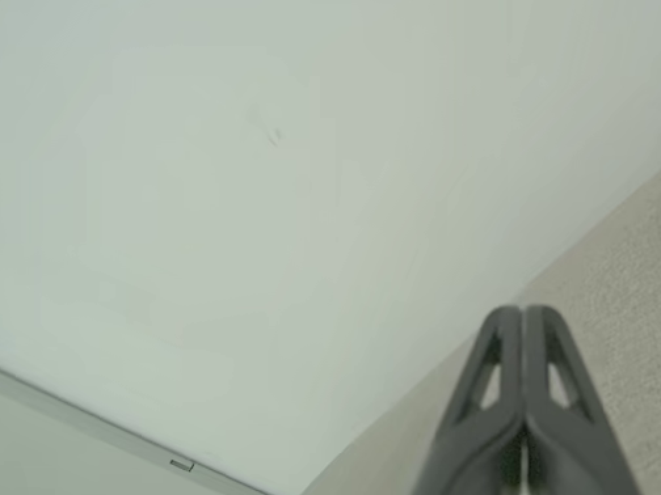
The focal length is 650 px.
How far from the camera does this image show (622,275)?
0.367m

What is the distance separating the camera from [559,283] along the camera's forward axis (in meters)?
0.452

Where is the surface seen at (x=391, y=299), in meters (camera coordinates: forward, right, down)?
(0.809, 0.075, 0.064)

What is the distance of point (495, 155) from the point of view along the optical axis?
2.141 ft

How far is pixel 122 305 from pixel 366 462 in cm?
49.3

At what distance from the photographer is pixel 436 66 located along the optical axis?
2.051 ft

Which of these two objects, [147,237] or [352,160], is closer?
[352,160]

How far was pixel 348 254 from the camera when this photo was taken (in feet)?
2.600

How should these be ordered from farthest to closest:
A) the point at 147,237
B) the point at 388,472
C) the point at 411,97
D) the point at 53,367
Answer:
the point at 53,367 > the point at 147,237 > the point at 411,97 > the point at 388,472

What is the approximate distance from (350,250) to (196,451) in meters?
0.543

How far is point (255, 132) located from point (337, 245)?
0.504 ft

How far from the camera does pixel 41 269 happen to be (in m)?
0.990

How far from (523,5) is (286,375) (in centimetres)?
60.5

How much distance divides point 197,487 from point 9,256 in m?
0.476

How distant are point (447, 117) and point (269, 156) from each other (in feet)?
0.681

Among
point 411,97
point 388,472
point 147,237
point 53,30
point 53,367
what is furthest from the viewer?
point 53,367

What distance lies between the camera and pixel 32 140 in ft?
2.832

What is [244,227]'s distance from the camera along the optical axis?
32.30 inches

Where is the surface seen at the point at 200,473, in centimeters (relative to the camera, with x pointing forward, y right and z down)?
(118.9, -22.0, 39.3)

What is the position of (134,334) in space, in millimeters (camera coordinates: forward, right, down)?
(1005, -266, 125)

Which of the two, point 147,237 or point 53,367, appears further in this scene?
point 53,367

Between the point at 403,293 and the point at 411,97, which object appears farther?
the point at 403,293

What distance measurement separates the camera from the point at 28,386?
118.3 centimetres
